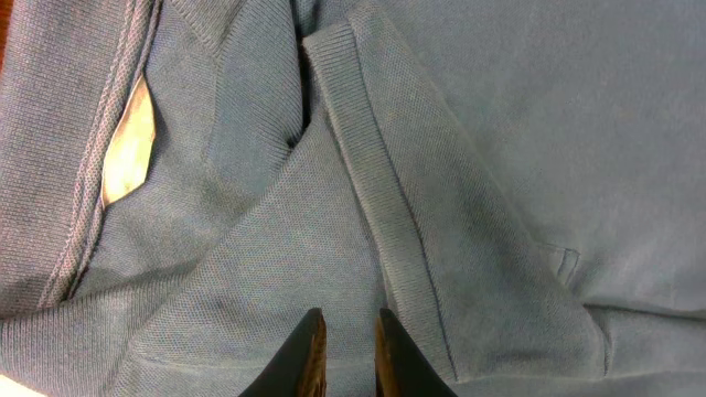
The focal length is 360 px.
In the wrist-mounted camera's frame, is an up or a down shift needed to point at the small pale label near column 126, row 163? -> up
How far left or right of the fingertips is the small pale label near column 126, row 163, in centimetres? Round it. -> 9 centimeters left
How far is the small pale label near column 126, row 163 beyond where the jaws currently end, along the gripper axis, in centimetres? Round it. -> 6 centimeters
